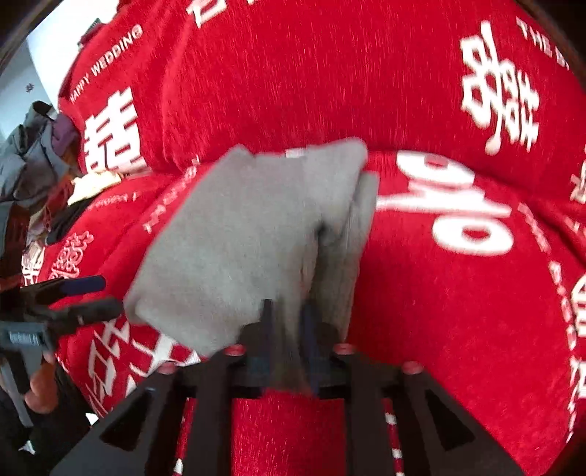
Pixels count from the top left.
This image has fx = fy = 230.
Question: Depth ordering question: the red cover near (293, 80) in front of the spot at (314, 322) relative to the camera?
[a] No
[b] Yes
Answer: [a] No

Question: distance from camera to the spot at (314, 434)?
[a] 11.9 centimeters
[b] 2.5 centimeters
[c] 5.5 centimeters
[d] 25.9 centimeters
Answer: [a] 11.9 centimeters

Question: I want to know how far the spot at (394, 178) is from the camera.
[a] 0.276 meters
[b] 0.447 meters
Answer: [a] 0.276 meters

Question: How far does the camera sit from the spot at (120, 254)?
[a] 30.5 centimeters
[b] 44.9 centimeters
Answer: [a] 30.5 centimeters

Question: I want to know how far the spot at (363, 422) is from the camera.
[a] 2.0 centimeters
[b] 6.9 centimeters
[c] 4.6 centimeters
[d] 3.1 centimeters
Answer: [c] 4.6 centimeters

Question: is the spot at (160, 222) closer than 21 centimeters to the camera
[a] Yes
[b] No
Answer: [b] No

